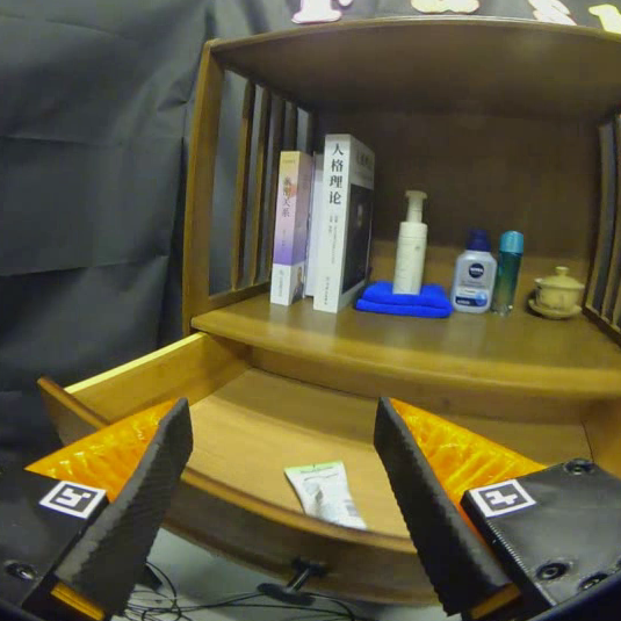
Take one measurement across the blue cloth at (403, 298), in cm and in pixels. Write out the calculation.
Real span ~ 12.6 cm
Opposite edges: (360, 296), (450, 301)
Span in pixels = sqrt((450 - 360)**2 + (301 - 296)**2) = 90 px
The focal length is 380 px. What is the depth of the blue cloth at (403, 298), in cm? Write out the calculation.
Distance from the camera = focal length * real span / span in pixels = 380 * 12.6 / 90 = 53.2 cm
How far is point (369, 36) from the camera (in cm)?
34.3
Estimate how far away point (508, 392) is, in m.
0.28
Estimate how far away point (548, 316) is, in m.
0.46
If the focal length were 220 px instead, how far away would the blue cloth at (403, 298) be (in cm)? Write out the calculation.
Distance from the camera = focal length * real span / span in pixels = 220 * 12.6 / 90 = 30.8 cm
